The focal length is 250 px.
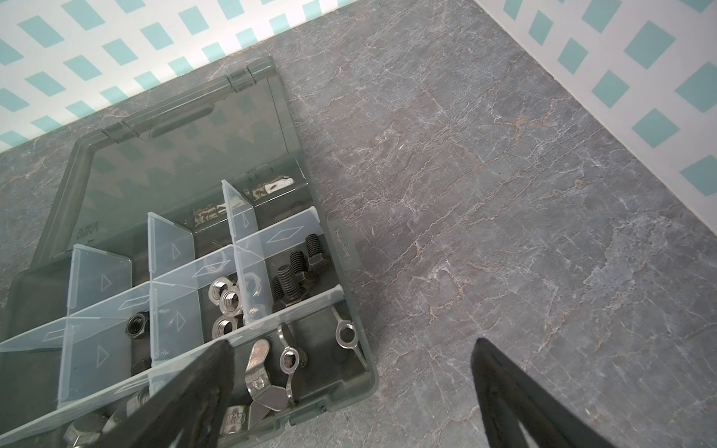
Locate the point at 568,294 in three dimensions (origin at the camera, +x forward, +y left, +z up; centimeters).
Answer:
(20.8, -18.0, -6.2)

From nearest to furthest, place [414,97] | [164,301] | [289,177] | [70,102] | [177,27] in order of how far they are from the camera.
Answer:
[164,301]
[289,177]
[414,97]
[177,27]
[70,102]

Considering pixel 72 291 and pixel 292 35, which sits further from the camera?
pixel 292 35

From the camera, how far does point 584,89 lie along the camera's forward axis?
0.311 m

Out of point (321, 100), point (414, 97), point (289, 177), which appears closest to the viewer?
point (289, 177)

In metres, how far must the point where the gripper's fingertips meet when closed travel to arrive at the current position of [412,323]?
0.139

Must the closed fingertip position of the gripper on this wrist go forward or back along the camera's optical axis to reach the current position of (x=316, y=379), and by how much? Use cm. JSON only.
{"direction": "forward", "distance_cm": 11.6}

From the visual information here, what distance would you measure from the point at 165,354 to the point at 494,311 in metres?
0.265

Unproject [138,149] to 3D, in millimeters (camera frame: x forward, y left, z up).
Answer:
(347, 296, 85)

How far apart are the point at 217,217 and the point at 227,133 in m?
0.120

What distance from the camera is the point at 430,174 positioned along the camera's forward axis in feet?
0.879

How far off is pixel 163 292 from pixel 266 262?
8.5cm

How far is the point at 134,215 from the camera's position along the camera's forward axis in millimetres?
306

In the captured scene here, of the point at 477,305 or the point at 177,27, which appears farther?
the point at 177,27

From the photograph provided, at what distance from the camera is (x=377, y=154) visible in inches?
11.30

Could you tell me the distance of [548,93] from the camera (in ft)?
0.931

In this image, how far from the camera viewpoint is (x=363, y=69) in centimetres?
34.2

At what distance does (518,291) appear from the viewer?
0.704 ft

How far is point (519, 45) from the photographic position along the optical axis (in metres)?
0.317

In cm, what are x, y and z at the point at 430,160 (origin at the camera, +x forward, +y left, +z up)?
(27.4, -8.5, 5.6)

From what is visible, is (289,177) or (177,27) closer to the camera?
(289,177)

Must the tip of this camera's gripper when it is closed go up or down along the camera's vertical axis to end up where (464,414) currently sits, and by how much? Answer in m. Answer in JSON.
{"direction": "down", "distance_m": 0.090}

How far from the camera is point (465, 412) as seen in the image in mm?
189

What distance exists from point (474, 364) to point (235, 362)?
209 millimetres

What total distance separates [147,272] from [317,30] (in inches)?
15.14

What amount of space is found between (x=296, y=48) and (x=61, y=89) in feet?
1.231

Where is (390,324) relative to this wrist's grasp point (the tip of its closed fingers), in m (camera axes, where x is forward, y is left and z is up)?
(0.125, -0.034, -0.040)
